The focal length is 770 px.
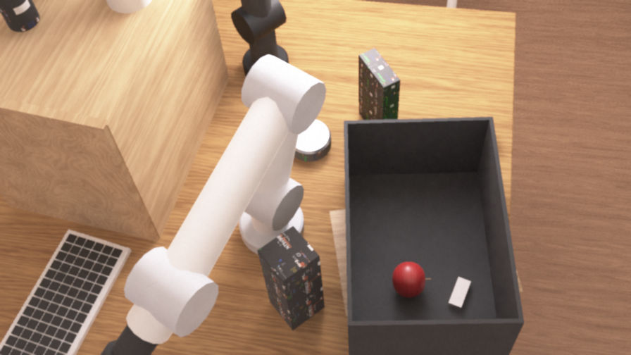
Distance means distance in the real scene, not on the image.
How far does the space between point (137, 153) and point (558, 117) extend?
1.599 meters

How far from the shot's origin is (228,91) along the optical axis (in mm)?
1617

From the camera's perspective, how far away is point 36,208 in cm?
145.7

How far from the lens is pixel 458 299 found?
1.324 meters

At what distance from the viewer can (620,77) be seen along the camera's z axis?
2.518 m

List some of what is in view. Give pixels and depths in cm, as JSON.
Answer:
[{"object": "block", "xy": [459, 293], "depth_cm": 133.0}, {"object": "box", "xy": [377, 87], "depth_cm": 140.5}, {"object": "can", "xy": [313, 142], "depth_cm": 149.2}]

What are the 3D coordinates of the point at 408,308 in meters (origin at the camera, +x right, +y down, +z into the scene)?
(0.160, 0.227, 1.331)

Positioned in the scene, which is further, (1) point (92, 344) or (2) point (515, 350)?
(2) point (515, 350)

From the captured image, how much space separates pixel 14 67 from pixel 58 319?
44.1 centimetres

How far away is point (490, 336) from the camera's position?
3.868 feet

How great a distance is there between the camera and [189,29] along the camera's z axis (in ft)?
4.477

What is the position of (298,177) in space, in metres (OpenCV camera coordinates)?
(-0.034, -0.001, 1.493)

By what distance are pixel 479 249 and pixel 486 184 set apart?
0.387 ft

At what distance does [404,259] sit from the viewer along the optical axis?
138.3 cm

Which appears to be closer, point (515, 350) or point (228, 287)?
point (228, 287)

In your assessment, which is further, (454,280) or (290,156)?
(454,280)

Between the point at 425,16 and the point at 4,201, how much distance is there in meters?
0.963

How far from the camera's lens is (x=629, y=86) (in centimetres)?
249.6
